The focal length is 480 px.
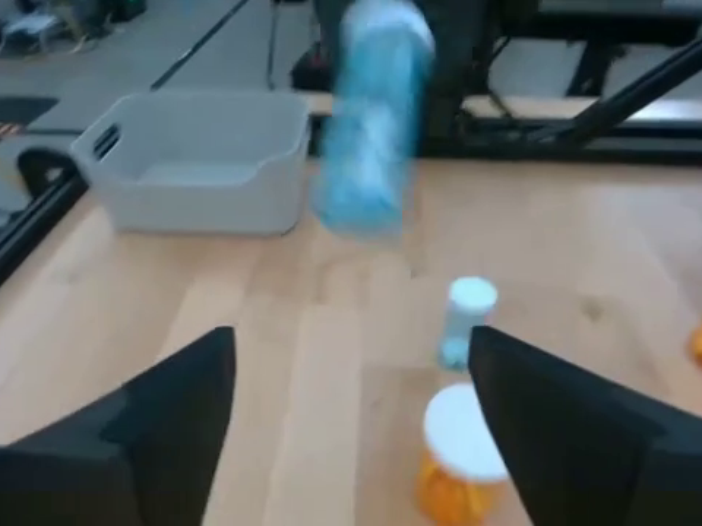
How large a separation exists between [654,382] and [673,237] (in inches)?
6.73

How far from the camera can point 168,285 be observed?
368 millimetres

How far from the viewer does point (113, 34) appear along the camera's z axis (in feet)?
12.52

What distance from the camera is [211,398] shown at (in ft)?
0.28

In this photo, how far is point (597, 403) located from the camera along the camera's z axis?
2.81 inches

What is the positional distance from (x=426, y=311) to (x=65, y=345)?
0.853 ft

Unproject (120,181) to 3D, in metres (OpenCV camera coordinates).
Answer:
(-0.192, -0.068, 0.379)

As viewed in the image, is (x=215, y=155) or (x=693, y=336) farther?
(x=215, y=155)

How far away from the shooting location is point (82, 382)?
11.66 inches

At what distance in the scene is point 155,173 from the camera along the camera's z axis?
1.621ft

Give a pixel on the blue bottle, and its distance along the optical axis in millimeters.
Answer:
(369, 124), 124 millimeters

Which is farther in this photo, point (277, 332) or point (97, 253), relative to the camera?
point (97, 253)

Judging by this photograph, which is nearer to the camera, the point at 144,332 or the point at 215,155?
the point at 144,332

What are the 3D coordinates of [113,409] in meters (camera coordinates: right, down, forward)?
(-0.034, 0.021, 0.065)

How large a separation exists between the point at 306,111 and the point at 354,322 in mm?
204

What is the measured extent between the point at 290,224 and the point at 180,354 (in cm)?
33.4

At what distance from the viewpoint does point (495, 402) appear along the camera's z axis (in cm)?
9.7

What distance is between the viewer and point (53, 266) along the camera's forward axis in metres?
0.38
